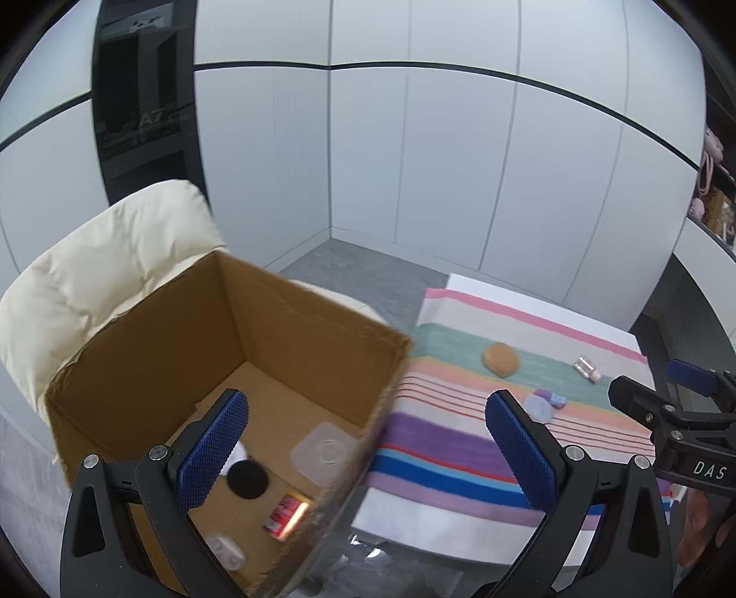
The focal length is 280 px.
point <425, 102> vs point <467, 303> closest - point <467, 303>
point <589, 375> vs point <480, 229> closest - point <589, 375>
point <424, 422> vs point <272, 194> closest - point <424, 422>
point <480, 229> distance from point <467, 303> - 80.7 cm
